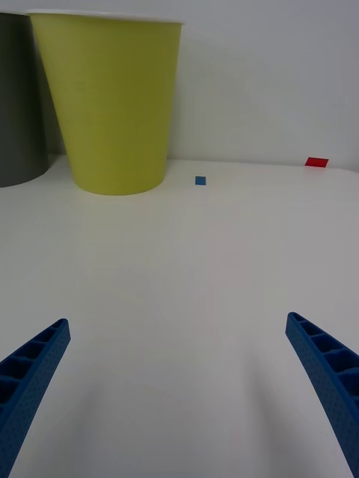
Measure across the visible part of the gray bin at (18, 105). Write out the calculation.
Actual size: about 22.9 cm
Edges: (24, 16), (24, 181)
Size in the image = 181 - 16 = 165 px
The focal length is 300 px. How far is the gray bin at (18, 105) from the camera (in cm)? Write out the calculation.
Depth = focal length * actual size / size in the image = 300 * 22.9 / 165 = 41.6 cm
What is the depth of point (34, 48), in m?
0.433
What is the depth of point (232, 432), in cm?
18.8
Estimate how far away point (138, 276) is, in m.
0.308
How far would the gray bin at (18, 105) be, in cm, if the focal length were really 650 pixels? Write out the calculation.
Depth = focal length * actual size / size in the image = 650 * 22.9 / 165 = 90.2 cm
